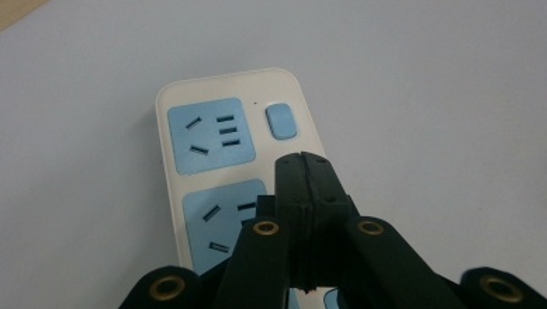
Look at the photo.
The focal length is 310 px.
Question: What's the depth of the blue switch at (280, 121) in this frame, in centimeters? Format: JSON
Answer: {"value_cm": 14.1}

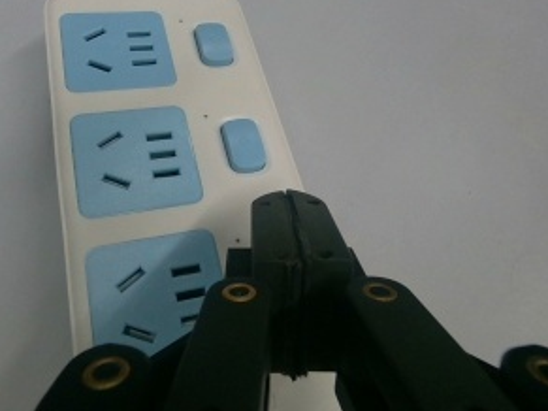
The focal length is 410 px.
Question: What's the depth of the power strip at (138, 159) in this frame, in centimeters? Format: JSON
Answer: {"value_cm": 11.7}

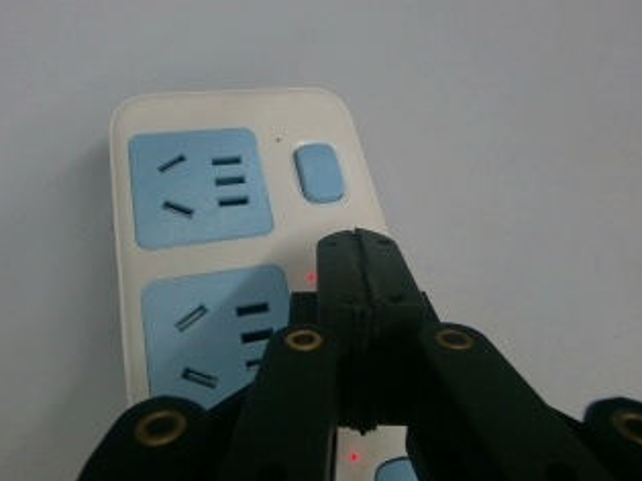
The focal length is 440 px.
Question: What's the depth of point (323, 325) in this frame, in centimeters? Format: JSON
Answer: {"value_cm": 7.8}

